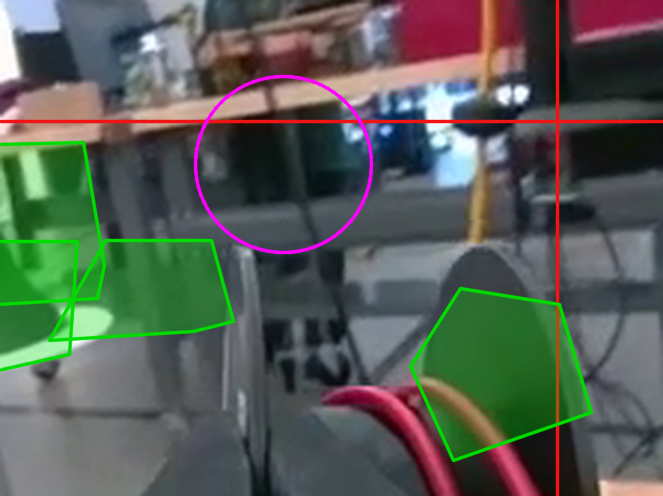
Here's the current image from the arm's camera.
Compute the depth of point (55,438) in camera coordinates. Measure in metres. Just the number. 3.03
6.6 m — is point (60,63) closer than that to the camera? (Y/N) Y
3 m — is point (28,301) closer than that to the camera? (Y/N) Y
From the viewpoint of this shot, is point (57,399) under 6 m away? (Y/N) Y
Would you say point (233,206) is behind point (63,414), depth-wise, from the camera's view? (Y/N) N
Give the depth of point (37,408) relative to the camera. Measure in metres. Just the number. 3.37
